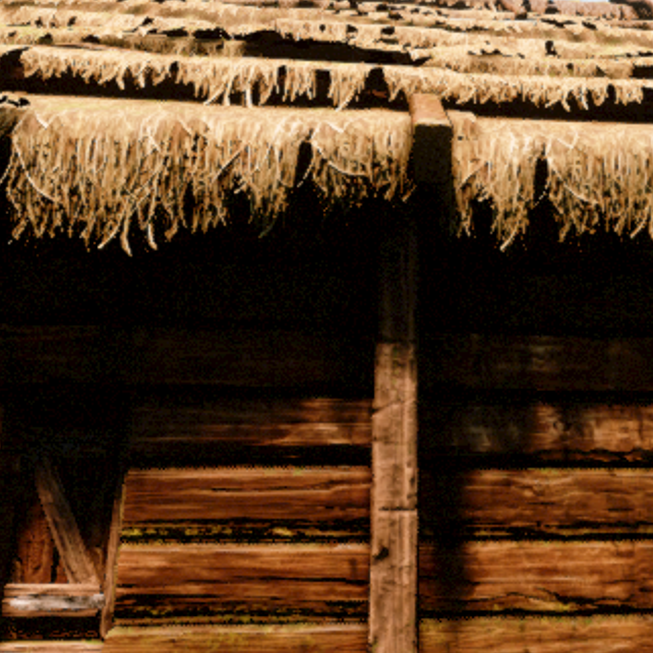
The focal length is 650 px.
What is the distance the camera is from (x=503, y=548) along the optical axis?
316cm

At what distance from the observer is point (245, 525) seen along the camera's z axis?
3.32m

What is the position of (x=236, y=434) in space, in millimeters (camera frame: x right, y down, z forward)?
(-422, 554, 3433)

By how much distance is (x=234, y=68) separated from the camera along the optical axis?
3.98 metres

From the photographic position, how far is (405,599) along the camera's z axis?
3.06 meters

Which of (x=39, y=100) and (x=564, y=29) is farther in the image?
(x=564, y=29)

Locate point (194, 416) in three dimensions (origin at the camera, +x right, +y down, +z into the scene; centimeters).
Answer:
(-63, 46, 348)

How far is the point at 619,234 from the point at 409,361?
1260 mm

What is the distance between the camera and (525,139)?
10.7ft

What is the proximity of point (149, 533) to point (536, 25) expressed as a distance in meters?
5.64

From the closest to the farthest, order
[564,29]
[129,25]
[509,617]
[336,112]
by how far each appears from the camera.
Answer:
1. [509,617]
2. [336,112]
3. [129,25]
4. [564,29]

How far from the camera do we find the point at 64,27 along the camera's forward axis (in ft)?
17.1

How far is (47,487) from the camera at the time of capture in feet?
11.8

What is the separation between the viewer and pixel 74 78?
418 cm

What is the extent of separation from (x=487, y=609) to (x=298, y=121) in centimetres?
265

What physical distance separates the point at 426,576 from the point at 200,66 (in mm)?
3118

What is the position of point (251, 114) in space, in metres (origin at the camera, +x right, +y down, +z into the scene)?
(-0.36, -1.11, 3.60)

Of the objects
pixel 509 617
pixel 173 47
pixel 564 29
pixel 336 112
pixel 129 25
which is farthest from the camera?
pixel 564 29

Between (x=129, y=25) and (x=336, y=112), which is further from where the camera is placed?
(x=129, y=25)

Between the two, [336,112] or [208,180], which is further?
[336,112]

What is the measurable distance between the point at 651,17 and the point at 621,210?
5.62 metres

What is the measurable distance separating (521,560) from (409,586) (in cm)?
59

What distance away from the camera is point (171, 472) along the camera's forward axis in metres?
3.43
